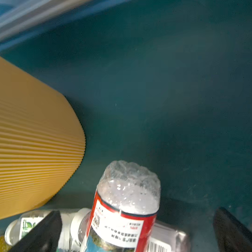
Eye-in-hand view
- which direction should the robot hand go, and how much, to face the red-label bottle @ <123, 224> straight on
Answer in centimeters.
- left: 0.6 centimeters, down: 3.2 centimeters
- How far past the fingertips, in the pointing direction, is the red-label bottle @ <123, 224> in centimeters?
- 1.7 centimeters
